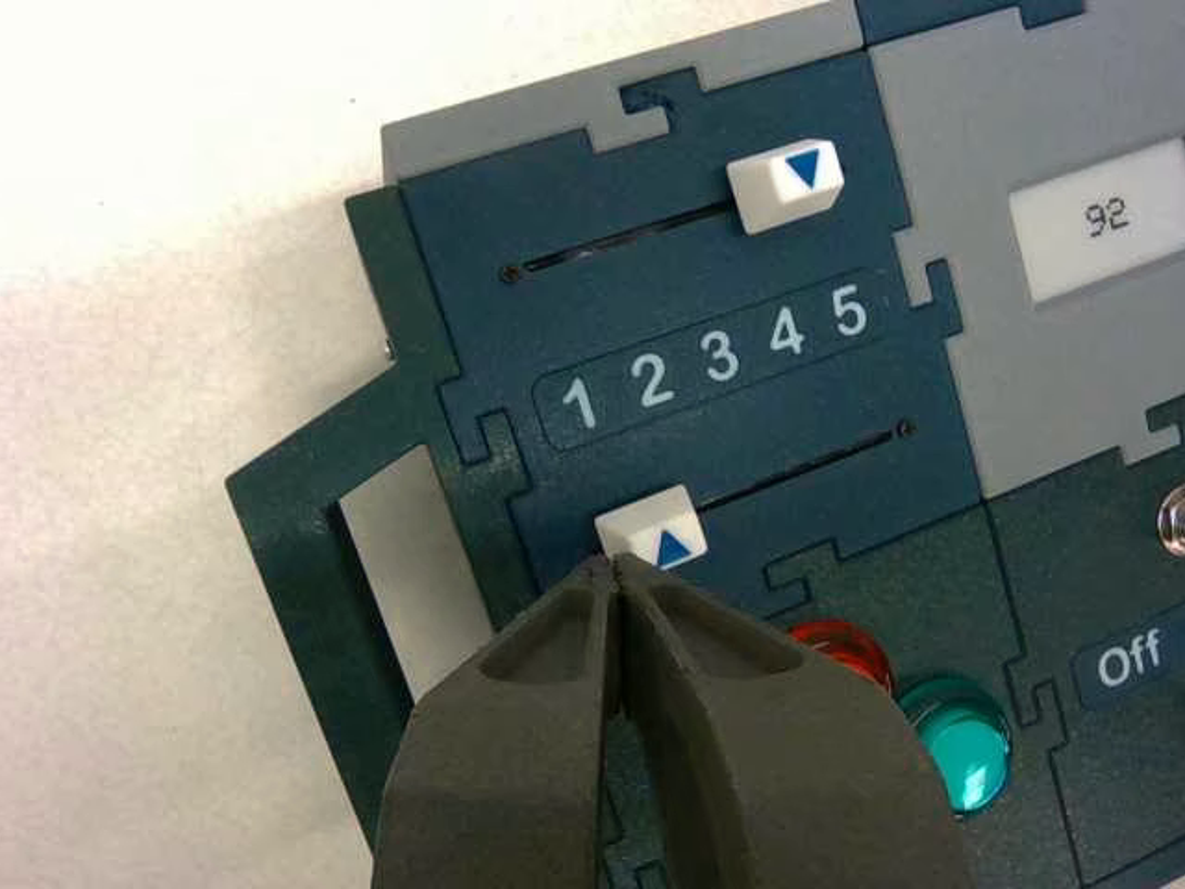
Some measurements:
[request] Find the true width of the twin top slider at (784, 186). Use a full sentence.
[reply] The twin top slider at (784, 186) has a width of 1.4 cm.
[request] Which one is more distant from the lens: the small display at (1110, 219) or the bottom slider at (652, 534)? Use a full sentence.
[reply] Given the small display at (1110, 219) and the bottom slider at (652, 534), the farther one from the lens is the small display.
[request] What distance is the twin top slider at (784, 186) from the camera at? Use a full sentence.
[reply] Measured from the camera, the twin top slider at (784, 186) is 14.7 cm away.
